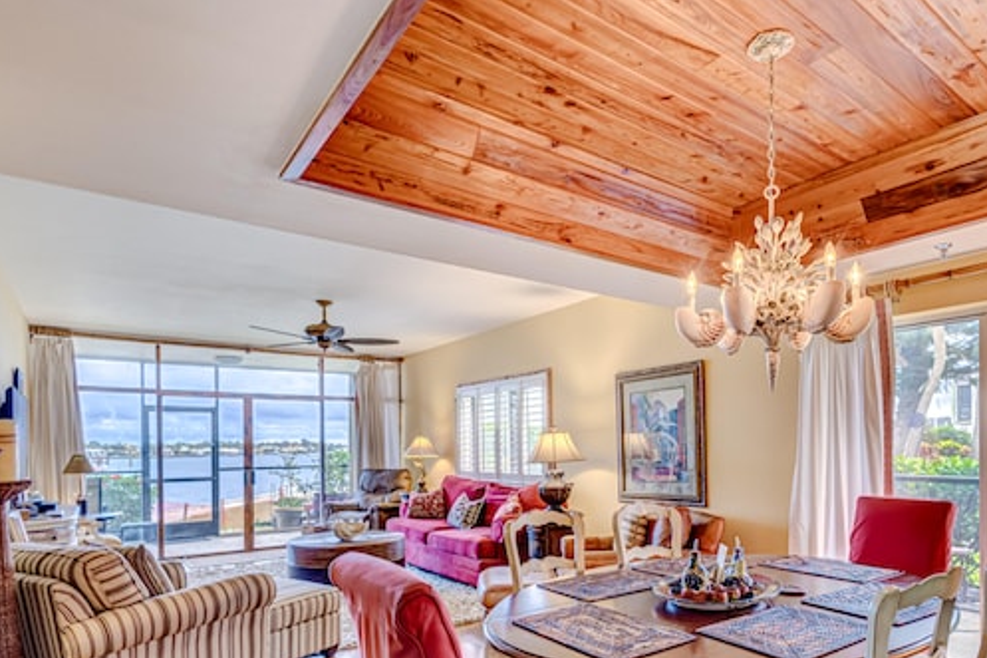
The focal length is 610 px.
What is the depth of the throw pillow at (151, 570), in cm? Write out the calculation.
Endpoints: (131, 544), (166, 593)
Real size ≈ 30.1 cm
Apparent size = sqrt((166 - 131)^2 + (593 - 544)^2) = 60 px
Depth = focal length * real size / apparent size = 610 * 30.1 / 60 = 306.0 cm
